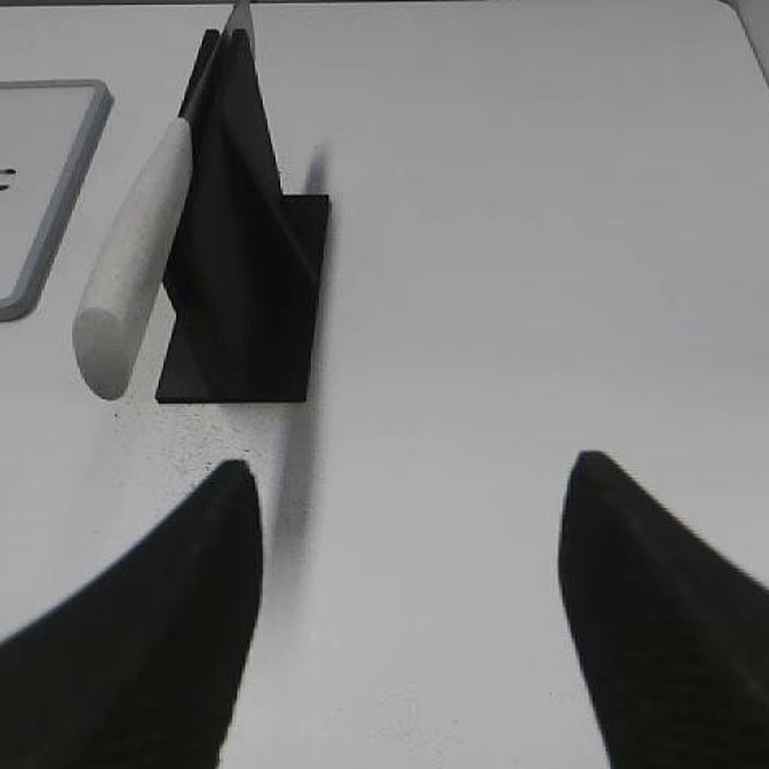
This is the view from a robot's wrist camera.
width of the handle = 0.9 inches
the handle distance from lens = 10.8 inches
